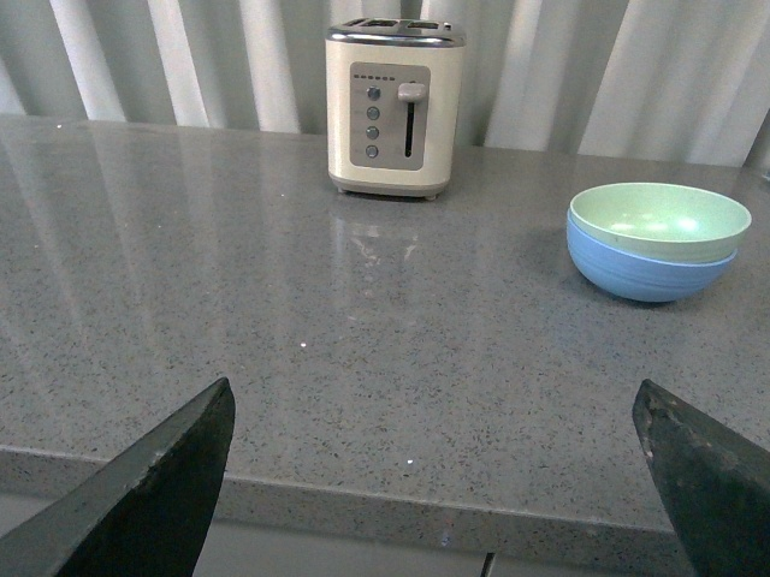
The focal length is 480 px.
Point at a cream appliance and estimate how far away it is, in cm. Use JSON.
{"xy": [394, 71], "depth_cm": 49.1}
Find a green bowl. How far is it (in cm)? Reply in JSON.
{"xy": [671, 222], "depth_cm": 43.9}
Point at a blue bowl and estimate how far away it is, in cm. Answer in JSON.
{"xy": [634, 277], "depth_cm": 36.8}
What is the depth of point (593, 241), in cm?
37.8
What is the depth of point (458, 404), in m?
0.299
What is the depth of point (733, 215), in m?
0.393
